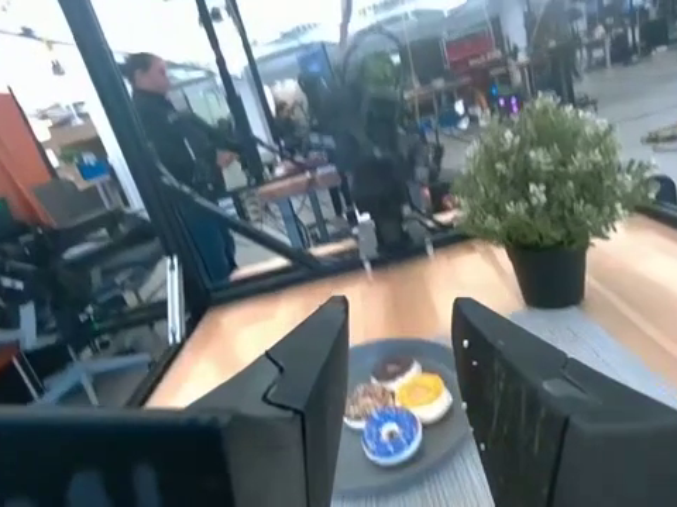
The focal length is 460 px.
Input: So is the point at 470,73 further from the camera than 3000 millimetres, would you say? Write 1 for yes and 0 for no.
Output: 1
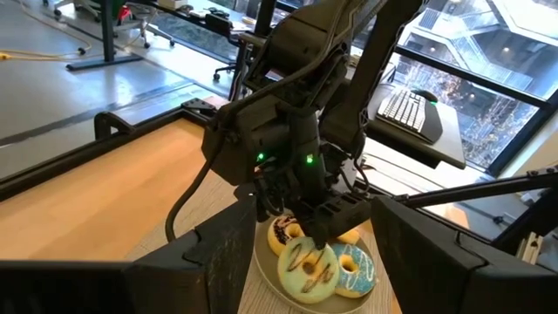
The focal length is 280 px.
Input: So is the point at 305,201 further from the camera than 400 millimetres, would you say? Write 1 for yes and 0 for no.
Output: 0
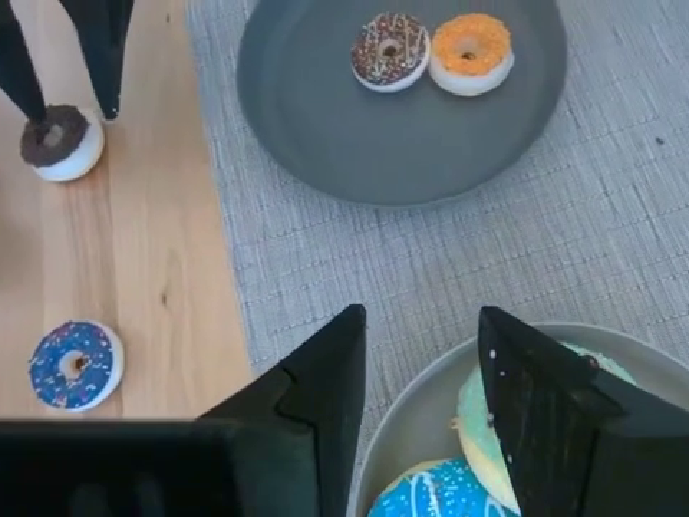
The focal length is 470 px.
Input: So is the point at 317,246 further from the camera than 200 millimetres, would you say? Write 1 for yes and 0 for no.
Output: 1
